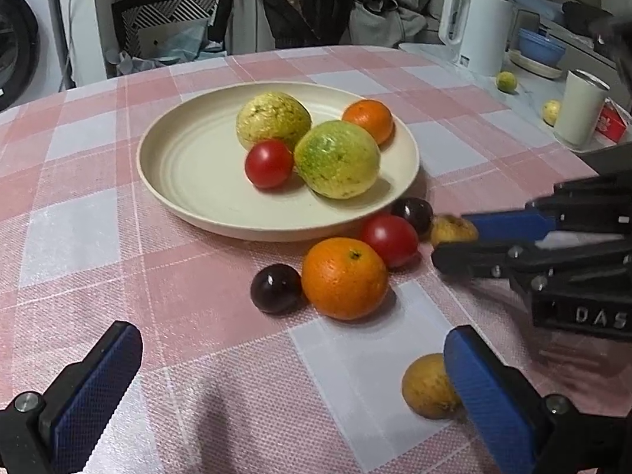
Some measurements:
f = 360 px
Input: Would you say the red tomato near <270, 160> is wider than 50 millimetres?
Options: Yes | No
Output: No
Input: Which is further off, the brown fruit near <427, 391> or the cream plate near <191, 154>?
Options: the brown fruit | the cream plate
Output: the cream plate
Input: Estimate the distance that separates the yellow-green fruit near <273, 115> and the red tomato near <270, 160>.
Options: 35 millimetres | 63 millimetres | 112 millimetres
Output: 35 millimetres
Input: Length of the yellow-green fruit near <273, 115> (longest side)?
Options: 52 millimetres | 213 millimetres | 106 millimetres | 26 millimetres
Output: 52 millimetres
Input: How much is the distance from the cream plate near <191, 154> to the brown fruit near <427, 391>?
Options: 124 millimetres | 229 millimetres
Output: 229 millimetres
